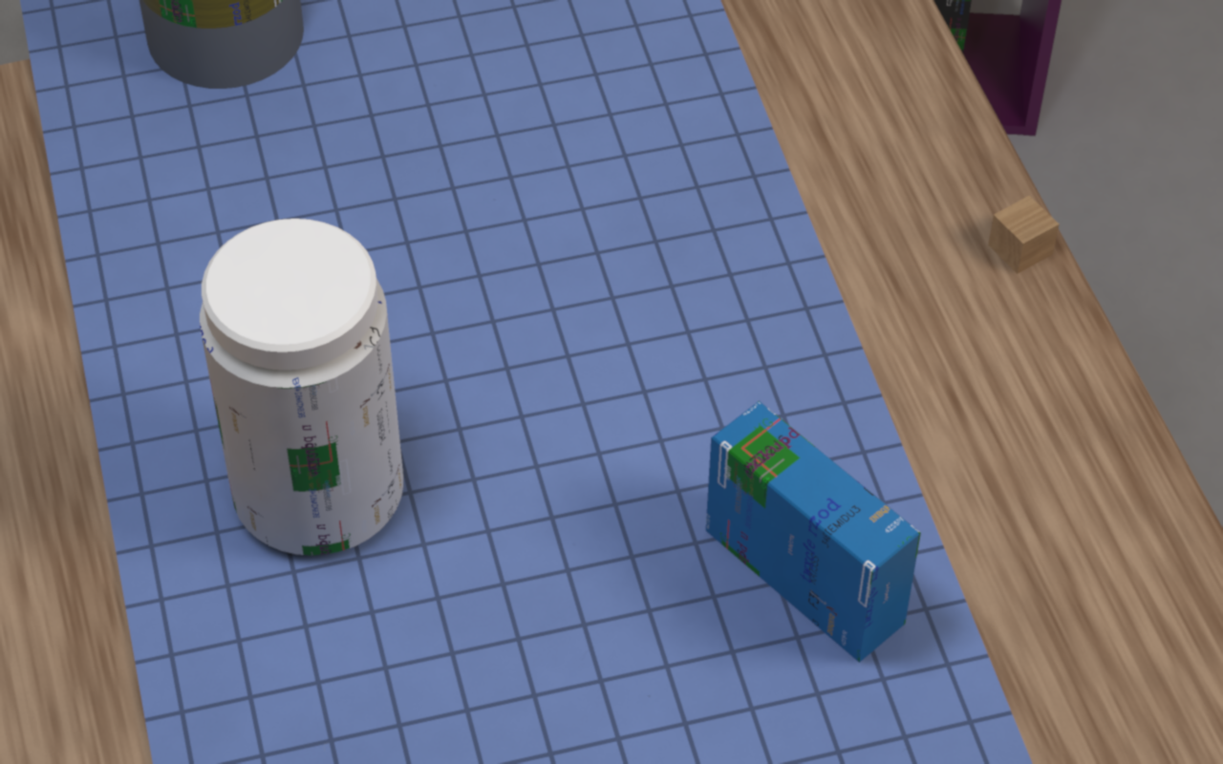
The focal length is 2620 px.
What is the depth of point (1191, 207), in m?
2.46
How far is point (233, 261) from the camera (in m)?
1.00
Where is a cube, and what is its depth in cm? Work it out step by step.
Location: (1023, 234)
Opposite edges: (1000, 211), (1046, 257)
Size in the image = √((1046 - 1000)² + (257 - 211)²) = 65 px
Real size ≈ 3.0 cm
Distance = focal length × real size / size in the image = 2620 × 3.0 / 65 = 120.9 cm
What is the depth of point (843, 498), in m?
1.02
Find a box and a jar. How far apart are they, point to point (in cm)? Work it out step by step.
Box: pixel (810, 530), depth ≈ 102.2 cm
Jar: pixel (303, 385), depth ≈ 99.0 cm
Offset in the image plane ≈ 20.2 cm
Depth offset = 102.2 - 99.0 = 3.2 cm
Total distance = √(offset in the image plane² + depth offset²) = √(20.2² + 3.2²) = 20.5 cm
